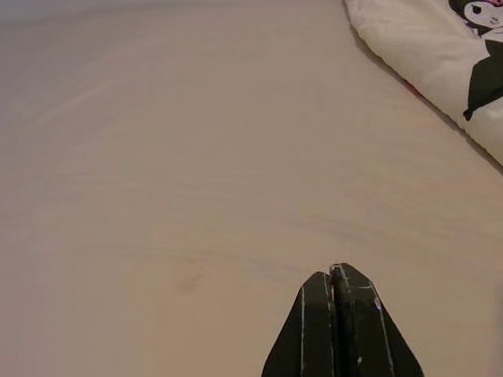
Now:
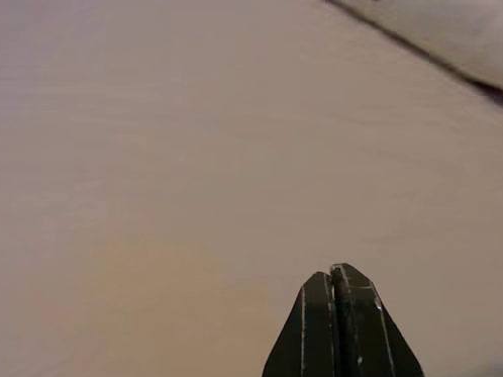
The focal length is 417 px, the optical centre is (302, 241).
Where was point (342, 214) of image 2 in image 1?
[412, 313]
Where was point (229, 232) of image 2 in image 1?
hidden
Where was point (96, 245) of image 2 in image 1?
[267, 315]
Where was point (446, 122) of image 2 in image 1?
[501, 240]
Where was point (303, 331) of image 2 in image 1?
on the gripper
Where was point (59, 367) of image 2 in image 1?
out of view
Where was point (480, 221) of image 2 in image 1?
out of view
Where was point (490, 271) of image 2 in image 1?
[502, 368]
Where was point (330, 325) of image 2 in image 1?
on the gripper
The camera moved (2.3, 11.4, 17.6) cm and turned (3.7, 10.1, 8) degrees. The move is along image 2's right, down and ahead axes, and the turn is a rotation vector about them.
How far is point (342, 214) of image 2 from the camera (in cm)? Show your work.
Same point in image 1: (412, 313)
Lens distortion: small
Corrected for the turn = (412, 313) rotated by (-3.7, -10.1, -8) degrees = (348, 328)
Shift in y = 328 − 214 = 114 px
Pixels from centre = 328 − 241 = 87 px
Depth = (focal length × move down − pixels from centre × move ahead) ÷ shift = (417 × 11.4 − 87 × 17.6) ÷ 114 = (4753.8 − 1531.2) ÷ 114 = 3222.6 ÷ 114 = 28.3 cm
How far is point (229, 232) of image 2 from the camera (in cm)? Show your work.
Same point in image 1: hidden, so can't triangulate
Estimated depth ≈ 26.6 cm
